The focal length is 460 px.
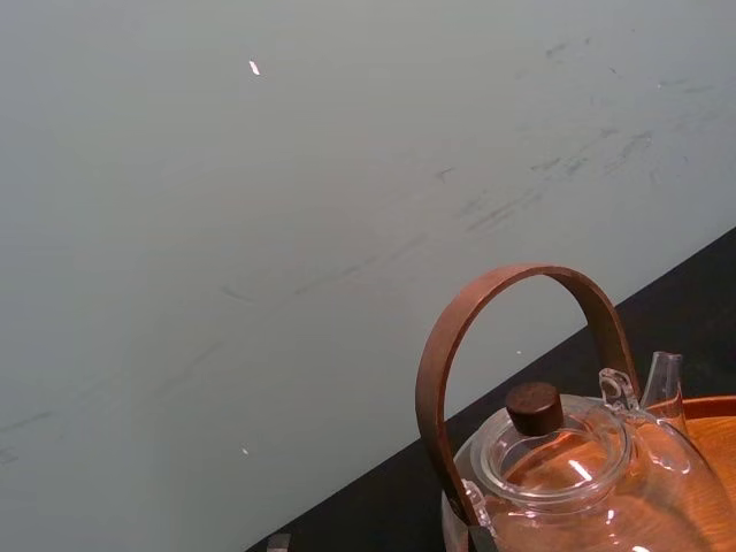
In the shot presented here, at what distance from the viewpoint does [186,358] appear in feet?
1.284

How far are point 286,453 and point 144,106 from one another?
1.070ft

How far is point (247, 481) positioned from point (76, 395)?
16.8cm

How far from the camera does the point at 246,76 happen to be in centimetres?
36.4

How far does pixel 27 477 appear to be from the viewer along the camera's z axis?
0.376m

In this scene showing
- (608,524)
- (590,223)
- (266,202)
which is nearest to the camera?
(608,524)

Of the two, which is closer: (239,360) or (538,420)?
(538,420)

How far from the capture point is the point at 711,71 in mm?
500

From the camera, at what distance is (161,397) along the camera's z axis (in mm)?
391

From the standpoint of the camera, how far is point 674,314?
44.4cm

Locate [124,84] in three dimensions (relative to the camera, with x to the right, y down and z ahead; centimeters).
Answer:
(-18.8, -14.6, 34.4)

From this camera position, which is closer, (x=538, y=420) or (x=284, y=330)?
(x=538, y=420)

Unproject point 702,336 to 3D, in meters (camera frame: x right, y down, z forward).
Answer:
(0.285, 0.052, 0.389)

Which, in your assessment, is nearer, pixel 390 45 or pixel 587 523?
pixel 587 523

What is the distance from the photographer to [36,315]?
1.166 feet

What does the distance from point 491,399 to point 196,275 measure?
0.309m

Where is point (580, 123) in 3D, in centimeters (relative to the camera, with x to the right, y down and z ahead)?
(21.2, -15.5, 46.1)

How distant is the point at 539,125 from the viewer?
1.469 feet

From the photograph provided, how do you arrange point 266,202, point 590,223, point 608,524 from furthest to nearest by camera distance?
point 590,223, point 266,202, point 608,524

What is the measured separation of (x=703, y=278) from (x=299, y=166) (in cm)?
43.4

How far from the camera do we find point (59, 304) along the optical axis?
1.176 feet

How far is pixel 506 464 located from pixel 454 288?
255 mm

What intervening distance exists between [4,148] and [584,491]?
0.426 metres
